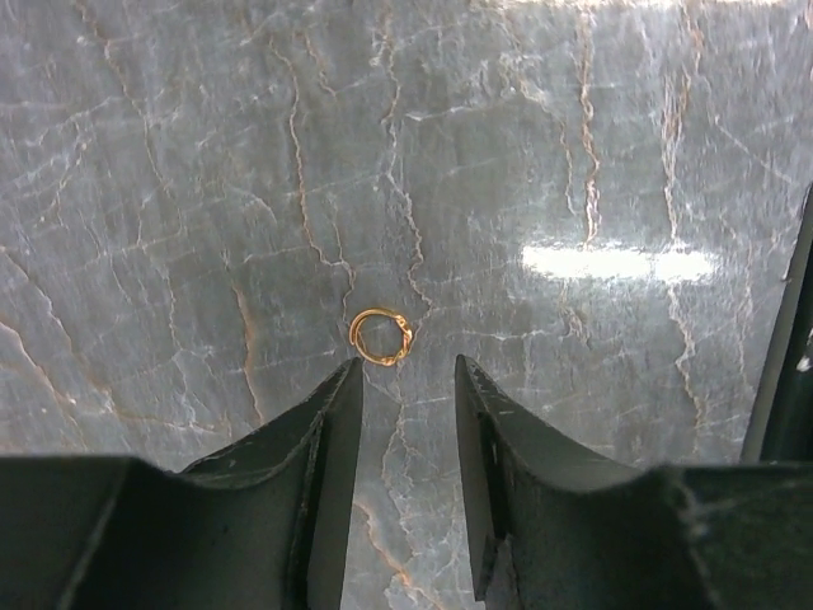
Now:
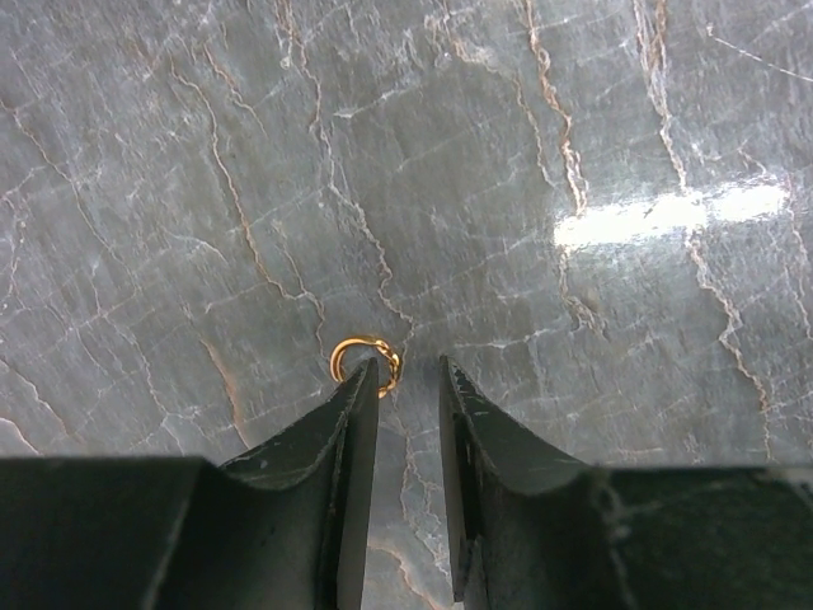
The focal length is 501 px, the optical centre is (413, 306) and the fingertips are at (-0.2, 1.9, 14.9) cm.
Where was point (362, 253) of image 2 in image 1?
[402, 237]
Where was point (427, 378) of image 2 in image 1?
[432, 355]
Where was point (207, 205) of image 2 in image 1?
[271, 167]
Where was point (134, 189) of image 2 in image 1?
[204, 138]
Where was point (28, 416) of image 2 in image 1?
[35, 329]
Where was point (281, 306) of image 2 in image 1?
[316, 270]
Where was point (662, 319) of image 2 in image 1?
[635, 339]
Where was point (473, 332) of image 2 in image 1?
[480, 322]
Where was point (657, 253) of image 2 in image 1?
[642, 284]
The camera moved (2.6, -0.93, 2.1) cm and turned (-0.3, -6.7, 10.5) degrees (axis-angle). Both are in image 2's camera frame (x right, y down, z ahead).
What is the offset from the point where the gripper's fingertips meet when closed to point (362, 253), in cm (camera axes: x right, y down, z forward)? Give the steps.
Match in image 1: (402, 237)
Lens distortion: small
Corrected for the turn = (402, 237) rotated by (0.3, 6.7, -10.5) degrees = (448, 232)
Parallax in x = 448 - 362 = 86 px
Pixels from centre = 448 - 413 = 35 px
Depth = (focal length · move right - pixels from centre · move ahead) / parallax = (501 · 2.6 - 35 · 2.1) / 86 = (1302.6 - 73.5) / 86 = 1229.1 / 86 = 14.3 cm
Right of the camera = (x - centre x) · depth / focal length = (362 - 413) · 14.3 / 501 = -1.5 cm
Down from the camera = (y - centre y) · depth / focal length = (253 - 306) · 14.3 / 501 = -1.5 cm
From the fingertips = (right, down, depth) - fingertips = (-1.5, -1.5, 14.3) - (-0.2, 1.9, 14.9) = (-1.3, -3.4, -0.6) cm
Would the fingertips close on that exact spot? no
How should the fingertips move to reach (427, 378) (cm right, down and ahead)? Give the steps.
Match in image 1: (432, 355)
Lens distortion: small
Corrected for the turn = (432, 355) rotated by (0.3, 6.7, -10.5) degrees = (499, 343)
Parallax in x = 499 - 427 = 72 px
Pixels from centre = 499 - 413 = 86 px
Depth = (focal length · move right - pixels from centre · move ahead) / parallax = (501 · 2.6 - 86 · 2.1) / 72 = (1302.6 - 180.6) / 72 = 1122 / 72 = 15.6 cm
Right of the camera = (x - centre x) · depth / focal length = (427 - 413) · 15.6 / 501 = 0.4 cm
Down from the camera = (y - centre y) · depth / focal length = (378 - 306) · 15.6 / 501 = 2.2 cm
From the fingertips = (right, down, depth) - fingertips = (0.4, 2.2, 15.6) - (-0.2, 1.9, 14.9) = (0.6, 0.3, 0.7) cm
Would the fingertips close on that exact spot? yes
